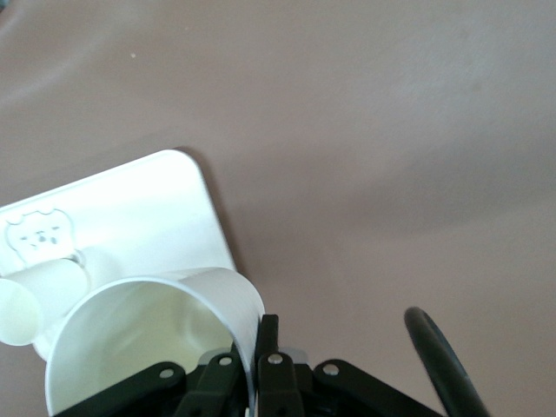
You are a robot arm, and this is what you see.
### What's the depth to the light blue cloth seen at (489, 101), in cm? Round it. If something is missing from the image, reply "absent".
absent

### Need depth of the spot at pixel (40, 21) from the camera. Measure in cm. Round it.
That's 35 cm.

